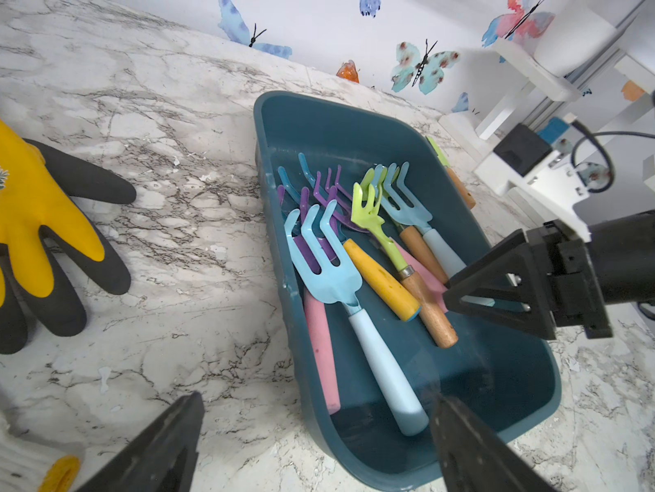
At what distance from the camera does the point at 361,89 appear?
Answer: About 56.9 cm
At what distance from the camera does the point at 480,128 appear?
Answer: About 65.4 cm
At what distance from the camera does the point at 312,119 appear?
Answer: About 34.7 cm
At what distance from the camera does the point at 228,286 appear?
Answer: About 24.5 cm
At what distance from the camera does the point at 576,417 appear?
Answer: About 33.5 cm
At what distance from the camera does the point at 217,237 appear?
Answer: About 26.6 cm
